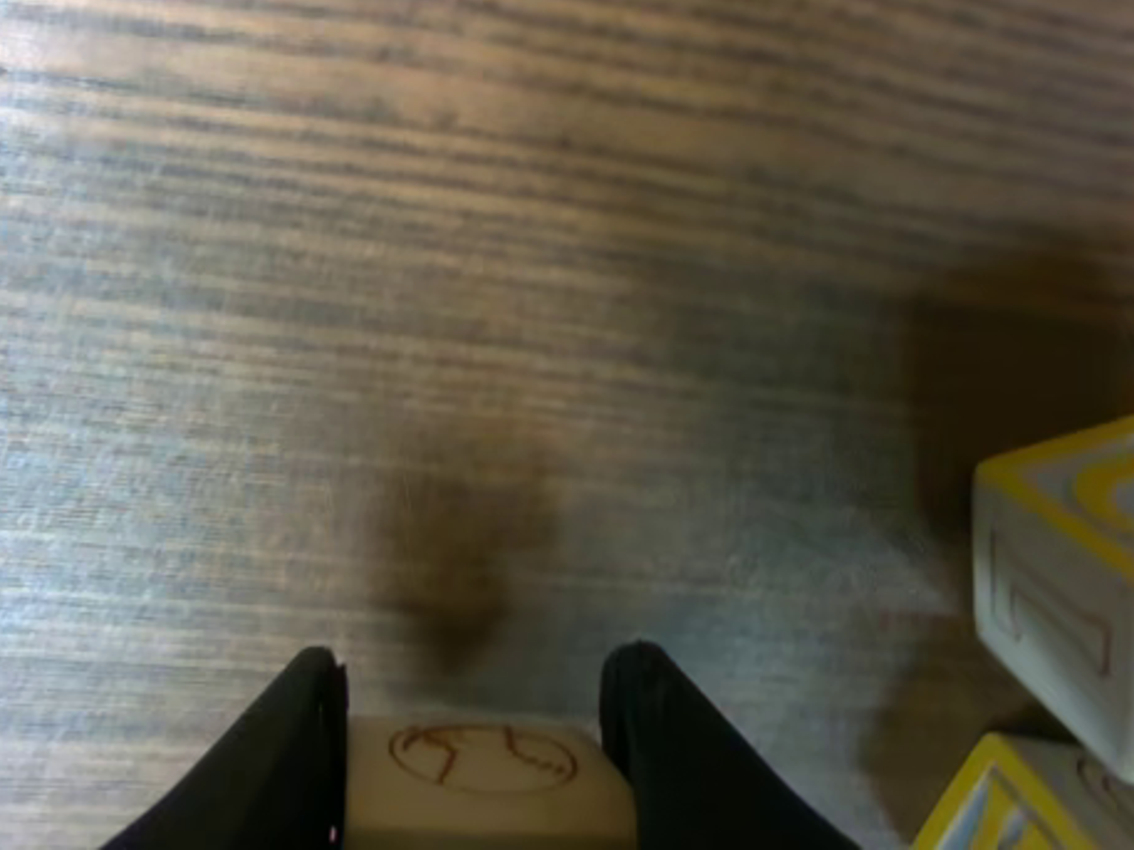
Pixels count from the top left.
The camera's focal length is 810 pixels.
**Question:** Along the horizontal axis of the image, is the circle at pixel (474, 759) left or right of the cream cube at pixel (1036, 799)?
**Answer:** left

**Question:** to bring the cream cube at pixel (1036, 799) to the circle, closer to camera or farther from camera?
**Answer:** closer

